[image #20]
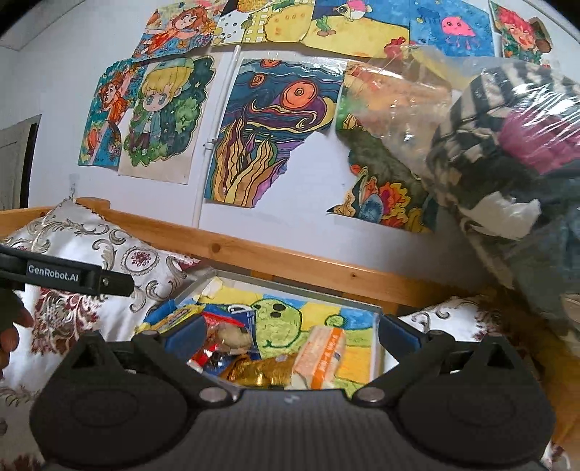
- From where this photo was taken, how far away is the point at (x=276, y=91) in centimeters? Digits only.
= 53.8
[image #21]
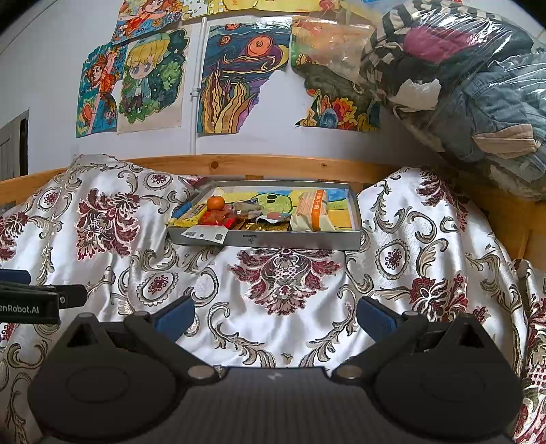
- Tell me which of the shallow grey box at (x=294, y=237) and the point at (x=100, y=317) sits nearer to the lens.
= point at (x=100, y=317)
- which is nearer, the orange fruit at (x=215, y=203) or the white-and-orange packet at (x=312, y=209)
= white-and-orange packet
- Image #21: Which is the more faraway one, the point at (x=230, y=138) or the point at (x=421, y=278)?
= point at (x=230, y=138)
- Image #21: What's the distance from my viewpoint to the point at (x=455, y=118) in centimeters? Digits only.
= 31.9
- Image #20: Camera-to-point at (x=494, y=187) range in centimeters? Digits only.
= 24.8
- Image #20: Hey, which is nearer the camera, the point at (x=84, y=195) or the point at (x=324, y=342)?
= point at (x=324, y=342)
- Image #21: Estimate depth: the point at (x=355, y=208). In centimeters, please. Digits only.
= 49.5
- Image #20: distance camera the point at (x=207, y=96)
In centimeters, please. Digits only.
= 56.4
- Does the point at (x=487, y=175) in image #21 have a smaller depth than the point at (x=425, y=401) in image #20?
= Nope
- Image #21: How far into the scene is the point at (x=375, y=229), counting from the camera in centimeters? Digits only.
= 43.9
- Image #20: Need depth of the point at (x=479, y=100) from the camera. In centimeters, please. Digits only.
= 24.0
